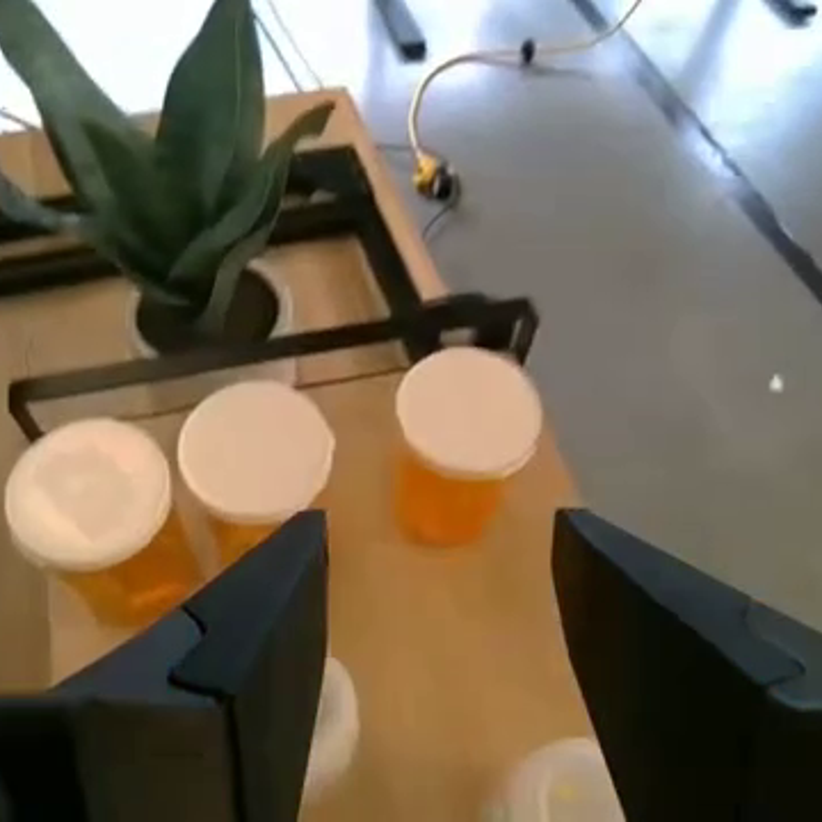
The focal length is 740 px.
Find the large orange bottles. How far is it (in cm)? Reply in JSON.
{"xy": [256, 469], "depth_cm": 21.2}
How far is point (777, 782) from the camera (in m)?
0.057
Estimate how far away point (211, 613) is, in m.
0.073
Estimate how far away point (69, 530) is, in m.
0.199
